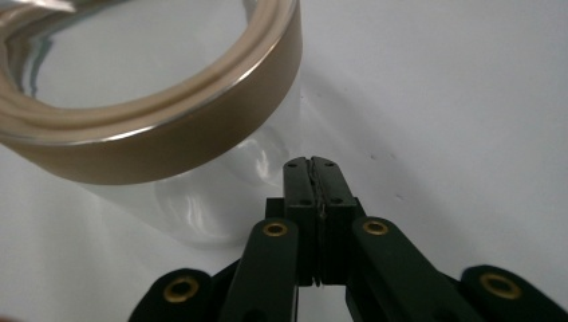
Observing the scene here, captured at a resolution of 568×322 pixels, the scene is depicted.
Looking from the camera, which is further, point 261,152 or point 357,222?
point 261,152

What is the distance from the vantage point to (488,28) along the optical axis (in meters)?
0.18

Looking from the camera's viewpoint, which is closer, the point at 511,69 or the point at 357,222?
the point at 357,222

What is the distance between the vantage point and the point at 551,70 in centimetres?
16.4

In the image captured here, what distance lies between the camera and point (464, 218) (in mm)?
130

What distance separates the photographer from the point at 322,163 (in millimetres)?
103

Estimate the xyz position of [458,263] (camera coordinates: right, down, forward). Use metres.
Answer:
(0.074, 0.043, 0.122)

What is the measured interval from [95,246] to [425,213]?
15.2 centimetres

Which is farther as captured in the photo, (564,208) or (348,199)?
(564,208)

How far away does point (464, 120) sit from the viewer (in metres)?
0.15

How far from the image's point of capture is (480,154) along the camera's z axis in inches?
5.65

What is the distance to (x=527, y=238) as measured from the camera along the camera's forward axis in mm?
125

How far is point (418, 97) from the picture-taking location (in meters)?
0.16

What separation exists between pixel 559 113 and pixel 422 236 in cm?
10.5

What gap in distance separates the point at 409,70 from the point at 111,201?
0.578ft

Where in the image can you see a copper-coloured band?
(200, 144)

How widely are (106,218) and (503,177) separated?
0.626ft

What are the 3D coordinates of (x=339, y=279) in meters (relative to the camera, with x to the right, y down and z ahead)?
(0.015, 0.032, 0.077)
